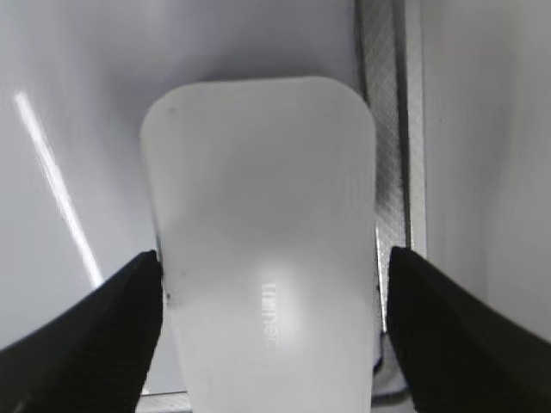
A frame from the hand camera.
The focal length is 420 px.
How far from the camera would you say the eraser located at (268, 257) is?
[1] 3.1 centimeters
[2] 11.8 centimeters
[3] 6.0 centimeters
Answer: 2
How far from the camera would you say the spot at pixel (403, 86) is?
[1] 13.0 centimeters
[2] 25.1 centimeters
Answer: 1
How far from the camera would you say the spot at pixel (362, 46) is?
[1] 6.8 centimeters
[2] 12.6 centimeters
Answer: 2
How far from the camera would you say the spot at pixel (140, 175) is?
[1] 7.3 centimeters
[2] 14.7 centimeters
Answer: 2
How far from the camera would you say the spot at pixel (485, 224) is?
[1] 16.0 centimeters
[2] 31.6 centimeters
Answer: 1
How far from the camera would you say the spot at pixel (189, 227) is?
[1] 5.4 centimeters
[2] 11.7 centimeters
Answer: 2
